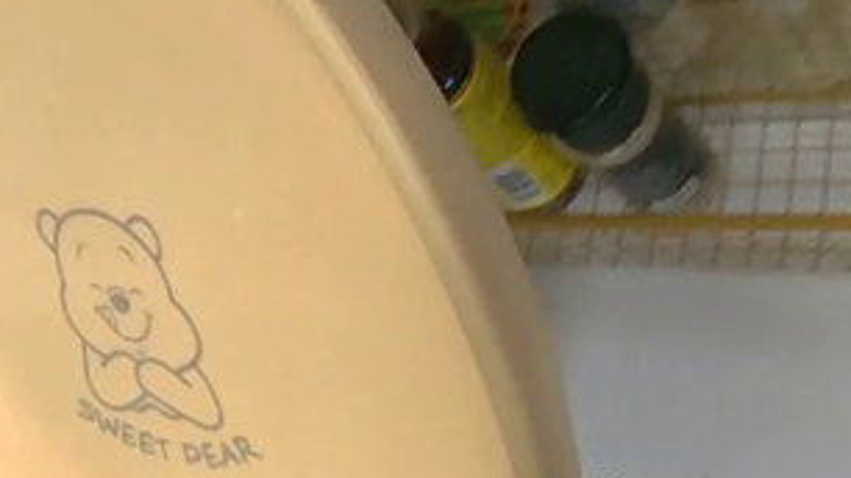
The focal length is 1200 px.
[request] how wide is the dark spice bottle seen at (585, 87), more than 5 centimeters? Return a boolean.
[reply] False
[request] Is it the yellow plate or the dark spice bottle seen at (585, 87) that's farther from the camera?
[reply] dark spice bottle
